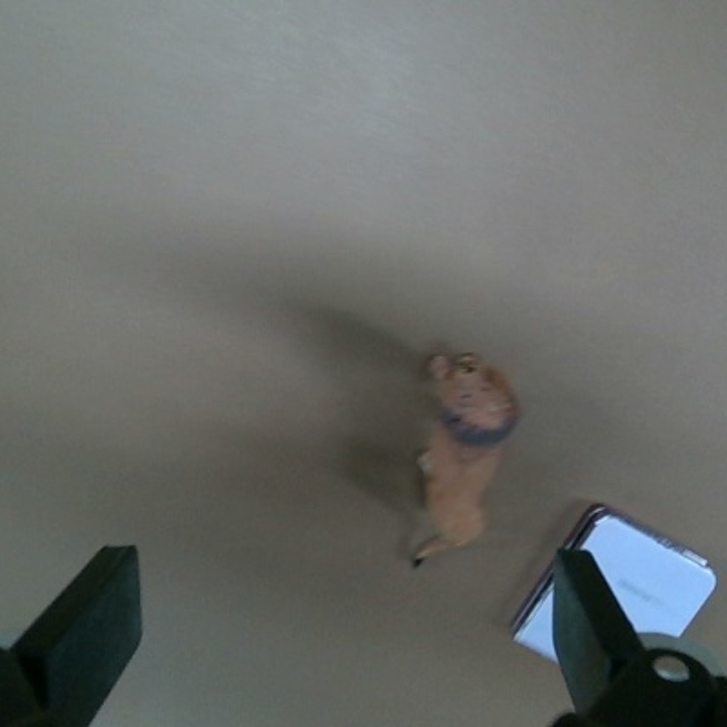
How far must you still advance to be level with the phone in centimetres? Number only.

20.2

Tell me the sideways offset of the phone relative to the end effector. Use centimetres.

right 15.3

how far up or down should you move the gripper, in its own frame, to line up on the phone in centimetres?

down 10.7

